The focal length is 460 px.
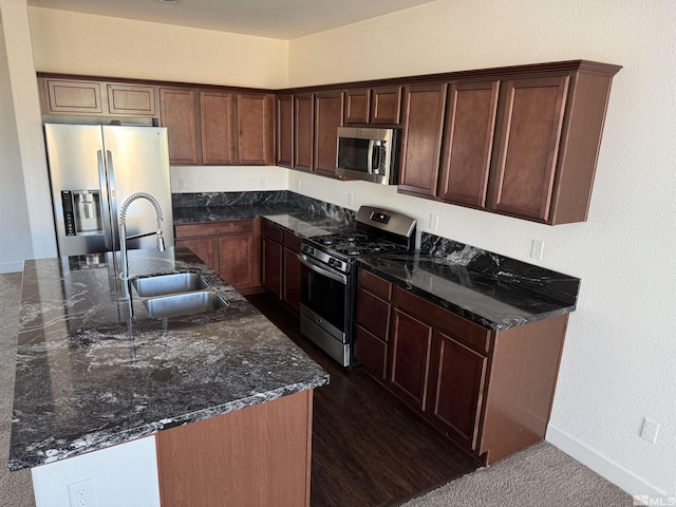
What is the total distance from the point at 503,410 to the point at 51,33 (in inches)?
185

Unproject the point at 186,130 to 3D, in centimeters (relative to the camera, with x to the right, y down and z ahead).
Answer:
(-148, -121, 447)

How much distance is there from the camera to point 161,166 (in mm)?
4062

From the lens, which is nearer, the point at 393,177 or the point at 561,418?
the point at 561,418

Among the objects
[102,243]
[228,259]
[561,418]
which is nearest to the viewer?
[561,418]

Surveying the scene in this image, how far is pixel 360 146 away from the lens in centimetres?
345

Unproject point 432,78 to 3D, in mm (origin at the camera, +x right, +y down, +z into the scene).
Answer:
(583, -1078, 2814)

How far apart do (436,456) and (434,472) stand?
136 mm

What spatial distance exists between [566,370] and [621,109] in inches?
56.8

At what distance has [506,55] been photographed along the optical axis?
2746 millimetres

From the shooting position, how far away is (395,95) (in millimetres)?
3156

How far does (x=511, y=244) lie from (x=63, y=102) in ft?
12.6

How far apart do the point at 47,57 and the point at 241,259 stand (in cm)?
250

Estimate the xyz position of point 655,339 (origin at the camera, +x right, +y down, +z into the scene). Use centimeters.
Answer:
(155, 42, 223)

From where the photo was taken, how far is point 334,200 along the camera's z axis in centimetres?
462

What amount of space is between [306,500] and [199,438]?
572 mm

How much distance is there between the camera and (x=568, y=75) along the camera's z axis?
6.85 feet

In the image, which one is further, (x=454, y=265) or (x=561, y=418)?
(x=454, y=265)

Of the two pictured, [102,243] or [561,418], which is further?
[102,243]

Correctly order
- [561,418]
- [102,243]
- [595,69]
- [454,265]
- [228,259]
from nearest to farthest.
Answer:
[595,69] → [561,418] → [454,265] → [102,243] → [228,259]

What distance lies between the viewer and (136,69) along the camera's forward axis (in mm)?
4422

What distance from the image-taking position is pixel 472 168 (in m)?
2.64

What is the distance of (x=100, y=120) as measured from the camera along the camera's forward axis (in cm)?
427
